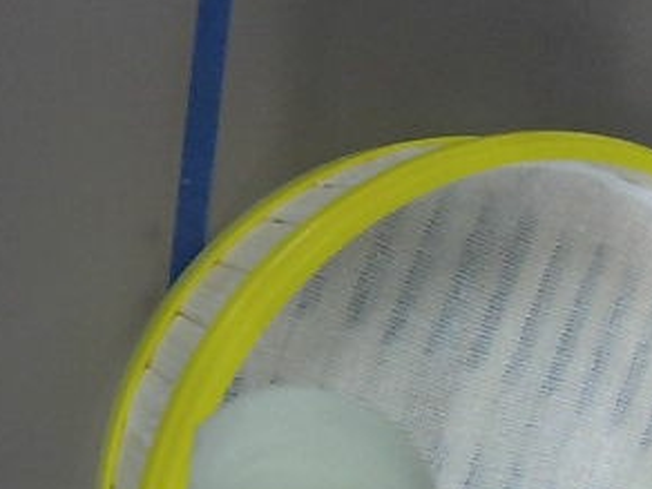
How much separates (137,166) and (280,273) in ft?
0.229

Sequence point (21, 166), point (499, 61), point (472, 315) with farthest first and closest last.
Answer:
1. point (499, 61)
2. point (472, 315)
3. point (21, 166)

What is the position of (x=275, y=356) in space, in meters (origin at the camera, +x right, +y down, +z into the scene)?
(-0.014, 0.031, 0.284)

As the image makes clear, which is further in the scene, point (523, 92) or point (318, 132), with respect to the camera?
point (523, 92)

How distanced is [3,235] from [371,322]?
106 mm

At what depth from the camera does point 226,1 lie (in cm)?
29.8

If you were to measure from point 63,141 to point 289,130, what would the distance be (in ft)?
0.218

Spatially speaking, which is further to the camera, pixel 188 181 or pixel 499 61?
pixel 499 61

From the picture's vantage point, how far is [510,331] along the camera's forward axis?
1.016ft

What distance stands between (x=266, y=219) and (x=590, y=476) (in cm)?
12.8

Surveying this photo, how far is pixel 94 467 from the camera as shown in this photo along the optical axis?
0.962ft

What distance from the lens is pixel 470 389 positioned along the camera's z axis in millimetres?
307

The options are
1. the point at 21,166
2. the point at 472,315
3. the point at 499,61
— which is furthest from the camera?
the point at 499,61

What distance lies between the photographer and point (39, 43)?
27.9cm

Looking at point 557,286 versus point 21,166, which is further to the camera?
point 557,286

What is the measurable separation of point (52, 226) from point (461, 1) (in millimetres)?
143

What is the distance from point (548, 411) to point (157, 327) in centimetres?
12.1

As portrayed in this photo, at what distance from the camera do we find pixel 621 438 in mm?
321

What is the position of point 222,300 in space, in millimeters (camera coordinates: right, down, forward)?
(-26, 14, 258)

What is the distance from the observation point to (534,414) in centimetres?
31.4

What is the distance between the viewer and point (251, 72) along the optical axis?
30.2 cm

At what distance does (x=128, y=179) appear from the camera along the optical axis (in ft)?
0.955

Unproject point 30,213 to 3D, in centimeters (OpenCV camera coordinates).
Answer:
(-8.2, -0.9, 28.1)
